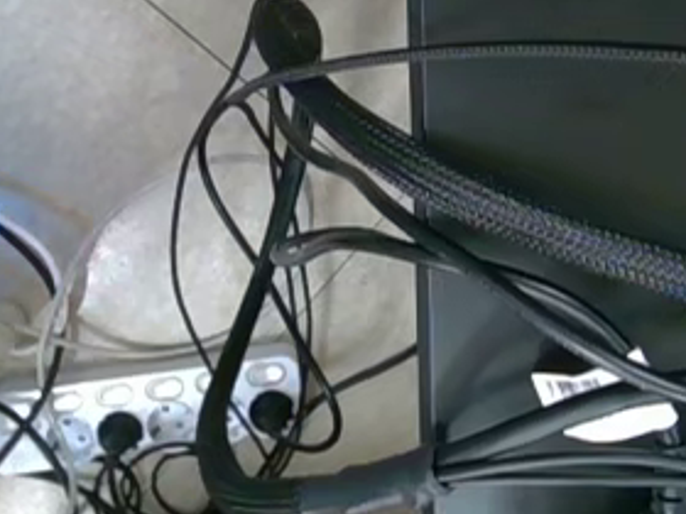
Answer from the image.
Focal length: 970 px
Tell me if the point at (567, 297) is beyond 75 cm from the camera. no
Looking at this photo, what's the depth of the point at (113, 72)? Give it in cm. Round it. approximately 78 cm
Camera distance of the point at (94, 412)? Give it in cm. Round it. approximately 83 cm
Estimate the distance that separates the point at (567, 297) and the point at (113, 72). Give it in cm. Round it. approximately 57 cm
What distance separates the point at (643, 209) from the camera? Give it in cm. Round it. approximately 32 cm
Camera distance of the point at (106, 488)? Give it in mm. approximately 859 mm
